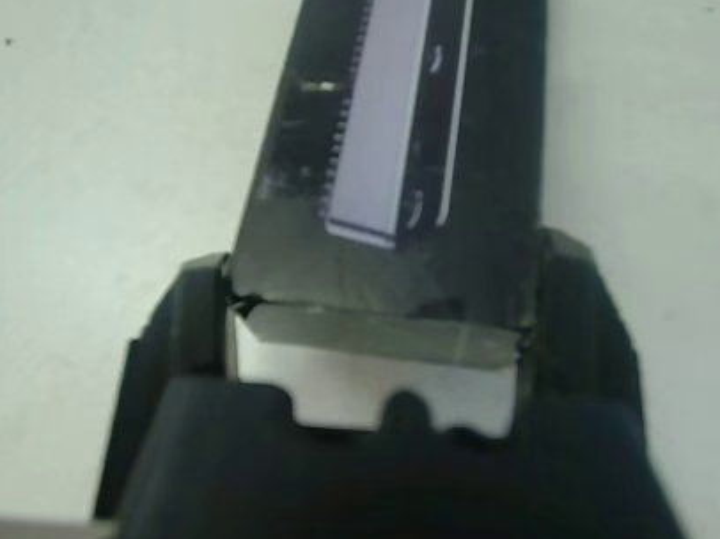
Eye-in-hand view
1. depth from camera for the point at <68, 18>
The camera is separated from the point at <68, 18> by 18.6 cm.
2. how far away is the point at <594, 144> from the camera in this shot
As far as I can tell, the point at <594, 144> is 15.9 cm from the camera.
3. Is it the point at <419, 206> or the point at <364, 39> that's farther from the camera?
Seen from the camera, of the point at <419, 206> and the point at <364, 39> the further one is the point at <364, 39>.
